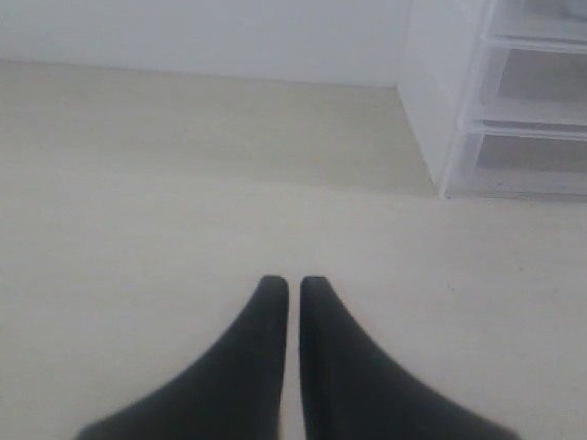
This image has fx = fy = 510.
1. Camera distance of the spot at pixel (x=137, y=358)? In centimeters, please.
around 31.4cm
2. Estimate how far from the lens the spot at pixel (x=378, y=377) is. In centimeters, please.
around 7.4cm
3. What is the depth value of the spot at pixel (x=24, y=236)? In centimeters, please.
around 39.2cm
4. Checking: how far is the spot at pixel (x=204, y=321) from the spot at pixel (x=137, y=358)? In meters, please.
around 0.046m
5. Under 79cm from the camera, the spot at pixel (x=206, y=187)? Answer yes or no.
yes
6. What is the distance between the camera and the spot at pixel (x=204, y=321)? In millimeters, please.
around 339mm
